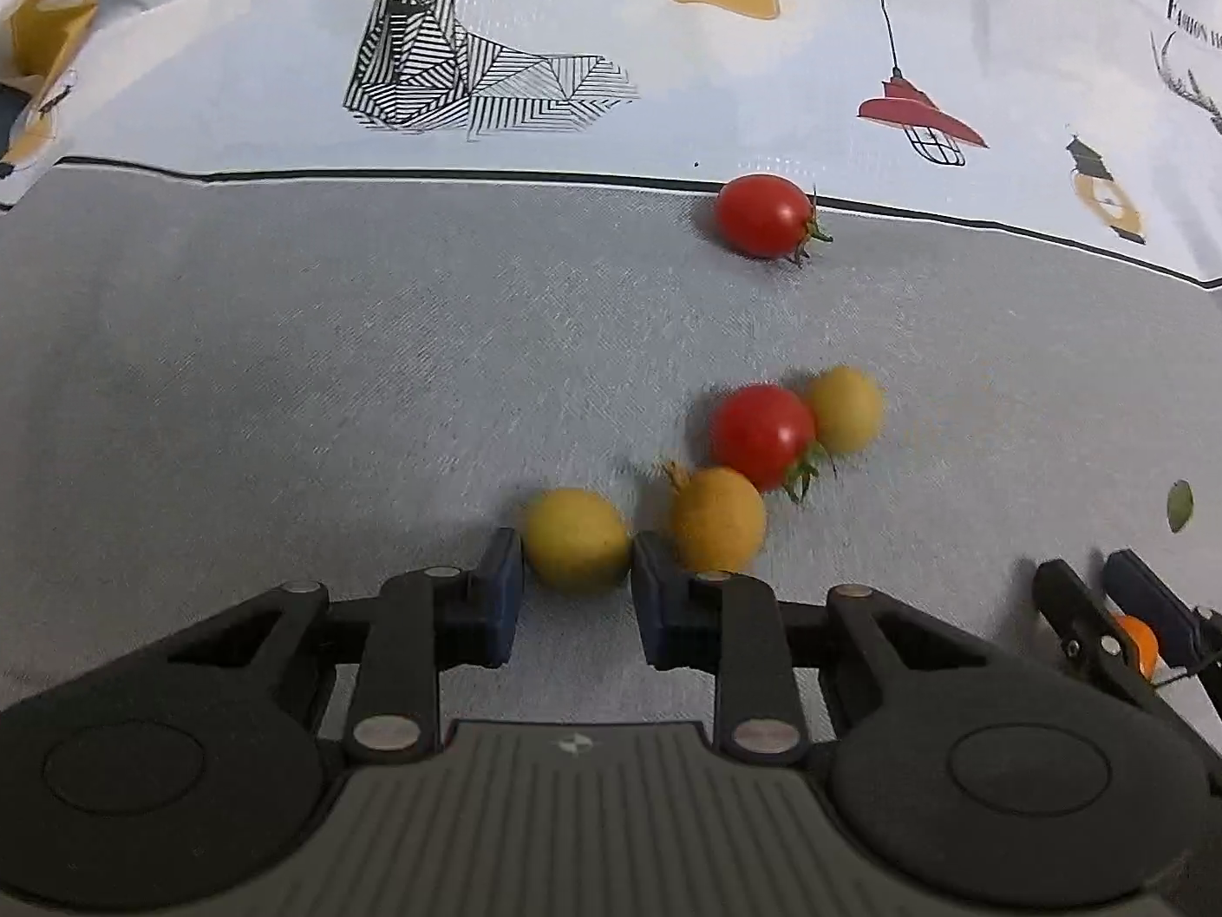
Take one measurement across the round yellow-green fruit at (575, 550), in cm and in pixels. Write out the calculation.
True size ≈ 2.4 cm
Edge pixels: (575, 488), (575, 592)
Size in the image = 592 - 488 = 104 px
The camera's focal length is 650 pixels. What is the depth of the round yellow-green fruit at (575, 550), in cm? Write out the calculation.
Depth = focal length * true size / size in the image = 650 * 2.4 / 104 = 15.0 cm
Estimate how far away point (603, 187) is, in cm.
23.3
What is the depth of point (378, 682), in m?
0.069
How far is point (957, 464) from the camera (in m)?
0.194
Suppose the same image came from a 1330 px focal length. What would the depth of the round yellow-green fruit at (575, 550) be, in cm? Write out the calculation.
Depth = focal length * true size / size in the image = 1330 * 2.4 / 104 = 30.7 cm
